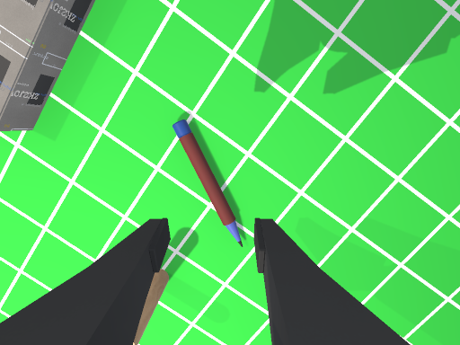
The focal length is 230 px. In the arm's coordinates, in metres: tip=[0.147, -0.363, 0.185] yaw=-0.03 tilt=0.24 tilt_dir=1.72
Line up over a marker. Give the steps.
Marker: at (207, 177)
Spot straight below the gripper: (226, 179)
Offset right in the picture ≈ -0.016 m
Offset up in the picture ≈ 0.005 m
Picture right, in the arm's axes = (cos(yaw), sin(yaw)) = (cos(-0.03), sin(-0.03)) = (1.000, -0.030)
Picture up, in the arm's axes = (-sin(yaw), cos(yaw)) = (0.030, 1.000)
Move = offset right · picture right + offset up · picture up = -0.016 · (1.000, -0.030) + 0.005 · (0.030, 1.000) = (-0.016, 0.005) m
New position = tip + move = (0.147, -0.363) + (-0.016, 0.005) = (0.131, -0.358) m
Distance to move = √((-0.016)² + 0.005²) = 0.017 m
Lined up already (within 0.02 m)? 0.017 < 0.02, so yes
